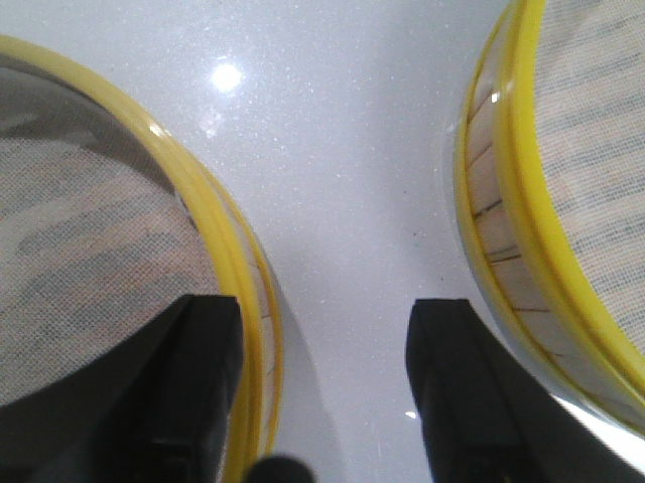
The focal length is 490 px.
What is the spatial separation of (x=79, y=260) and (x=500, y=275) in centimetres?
14.7

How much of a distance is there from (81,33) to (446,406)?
0.215m

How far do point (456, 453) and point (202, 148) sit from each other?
16.3 centimetres

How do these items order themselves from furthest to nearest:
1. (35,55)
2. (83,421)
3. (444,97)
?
(444,97) → (35,55) → (83,421)

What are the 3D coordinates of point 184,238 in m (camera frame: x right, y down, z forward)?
(-0.048, 0.007, 0.170)

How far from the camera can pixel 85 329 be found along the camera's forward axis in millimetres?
167

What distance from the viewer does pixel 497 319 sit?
192 mm

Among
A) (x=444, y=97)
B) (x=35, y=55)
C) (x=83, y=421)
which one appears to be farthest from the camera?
(x=444, y=97)

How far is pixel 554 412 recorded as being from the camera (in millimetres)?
76

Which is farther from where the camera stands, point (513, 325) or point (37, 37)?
point (37, 37)

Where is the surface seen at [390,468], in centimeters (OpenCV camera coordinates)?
(2.5, 9.3, 18.5)

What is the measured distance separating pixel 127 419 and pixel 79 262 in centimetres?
11.2

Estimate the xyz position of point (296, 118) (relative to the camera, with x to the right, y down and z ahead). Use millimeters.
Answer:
(-11, -43, 209)

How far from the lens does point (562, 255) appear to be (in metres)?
0.131

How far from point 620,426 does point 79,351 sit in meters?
0.186

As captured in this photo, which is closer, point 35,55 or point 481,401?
point 481,401

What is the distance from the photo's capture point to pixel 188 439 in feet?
0.241

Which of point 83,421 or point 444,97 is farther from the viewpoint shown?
point 444,97

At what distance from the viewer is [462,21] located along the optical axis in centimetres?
21.4

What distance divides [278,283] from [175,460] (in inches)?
4.90

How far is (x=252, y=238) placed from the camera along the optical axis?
0.193 metres

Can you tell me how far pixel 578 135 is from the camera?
0.175 metres

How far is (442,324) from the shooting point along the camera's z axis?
0.336ft
